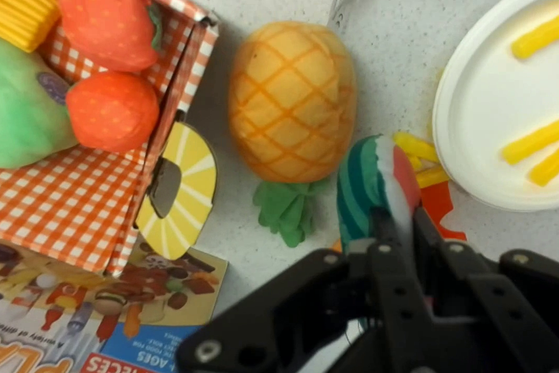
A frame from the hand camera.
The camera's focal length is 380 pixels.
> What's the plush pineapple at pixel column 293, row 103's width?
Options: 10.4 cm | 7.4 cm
7.4 cm
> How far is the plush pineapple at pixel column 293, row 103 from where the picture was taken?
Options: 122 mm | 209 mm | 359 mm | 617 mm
209 mm
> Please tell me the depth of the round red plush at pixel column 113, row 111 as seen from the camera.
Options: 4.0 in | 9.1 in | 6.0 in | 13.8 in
9.1 in
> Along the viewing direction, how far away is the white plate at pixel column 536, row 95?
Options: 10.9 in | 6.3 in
10.9 in
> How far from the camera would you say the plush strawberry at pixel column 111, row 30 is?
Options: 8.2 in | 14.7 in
8.2 in
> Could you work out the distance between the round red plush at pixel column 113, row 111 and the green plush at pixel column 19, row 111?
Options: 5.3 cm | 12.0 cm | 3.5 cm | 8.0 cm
5.3 cm
